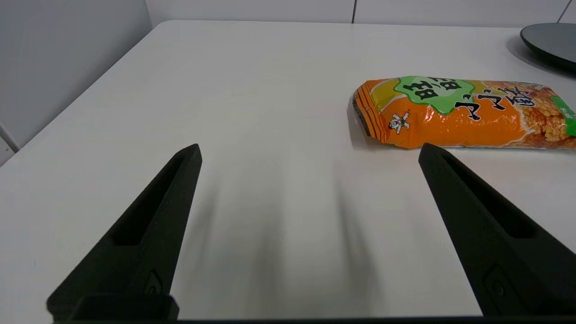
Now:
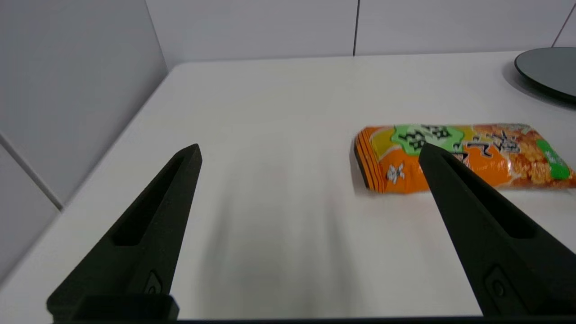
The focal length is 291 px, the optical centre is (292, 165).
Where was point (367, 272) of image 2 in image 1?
[366, 224]
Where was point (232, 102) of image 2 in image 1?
[221, 58]
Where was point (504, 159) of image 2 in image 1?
[517, 112]
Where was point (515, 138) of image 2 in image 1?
[528, 93]
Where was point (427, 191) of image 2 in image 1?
hidden
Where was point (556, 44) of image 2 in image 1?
[561, 21]
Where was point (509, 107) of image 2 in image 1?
[514, 76]
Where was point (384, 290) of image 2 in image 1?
[386, 243]
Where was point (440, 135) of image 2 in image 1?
[448, 86]
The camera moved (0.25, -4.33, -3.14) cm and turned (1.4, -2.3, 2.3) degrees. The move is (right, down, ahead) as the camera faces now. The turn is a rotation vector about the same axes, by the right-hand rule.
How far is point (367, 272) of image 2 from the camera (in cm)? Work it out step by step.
Same point in image 1: (366, 224)
Lens distortion: small
Without the rotation = (366, 224) rotated by (-1.4, 2.3, -2.3) degrees = (381, 229)
Parallax in y = 229 − 272 = -43 px
Pixels from centre = 229 − 165 = 64 px
Depth = (focal length × move down − pixels from centre × move ahead) / parallax = (291 × (-4.33) − 64 × (-3.14)) / (-43) = (-1260.03 − (-200.96)) / (-43) = -1059.07 / (-43) = 24.6 cm
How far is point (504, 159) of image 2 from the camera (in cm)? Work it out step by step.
Same point in image 1: (517, 112)
Lens distortion: small
Without the rotation = (517, 112) rotated by (-1.4, 2.3, -2.3) degrees = (533, 108)
Parallax in y = 108 − 159 = -51 px
Pixels from centre = 108 − 165 = -57 px
Depth = (focal length × move down − pixels from centre × move ahead) / parallax = (291 × (-4.33) − (-57) × (-3.14)) / (-51) = (-1260.03 − 178.98) / (-51) = -1439.01 / (-51) = 28.2 cm
